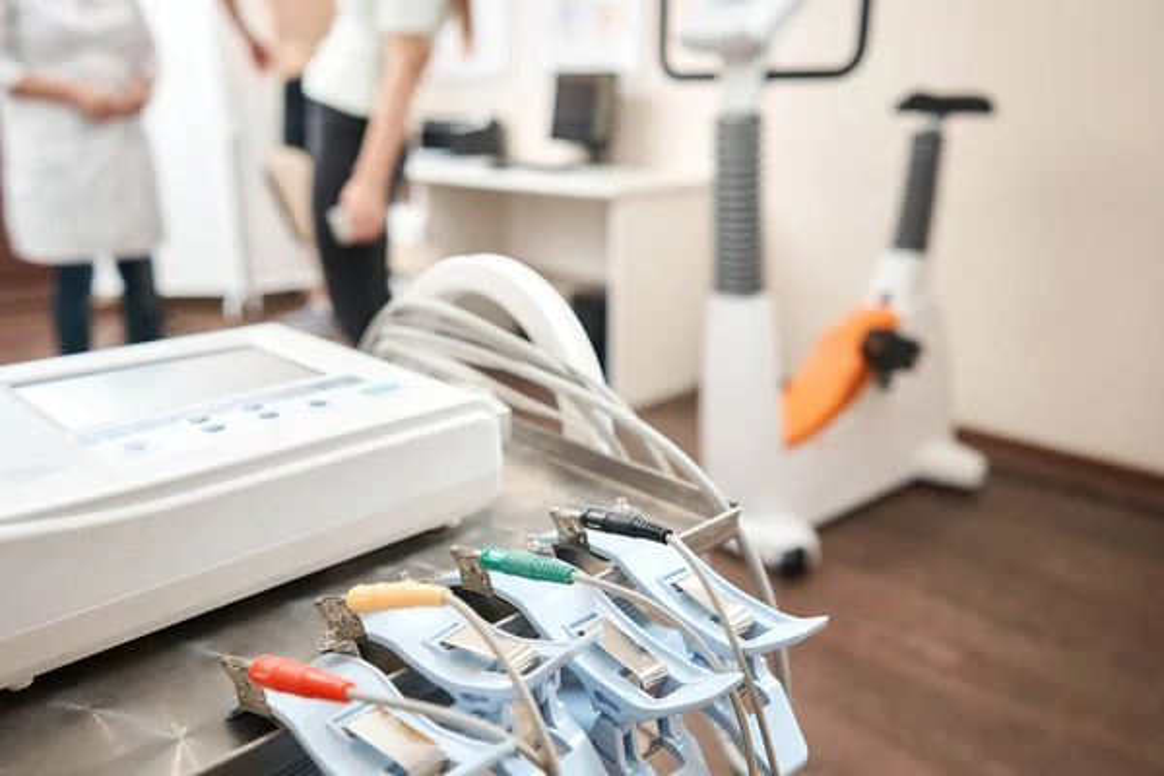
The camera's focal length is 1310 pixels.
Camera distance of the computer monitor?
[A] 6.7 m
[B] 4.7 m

B

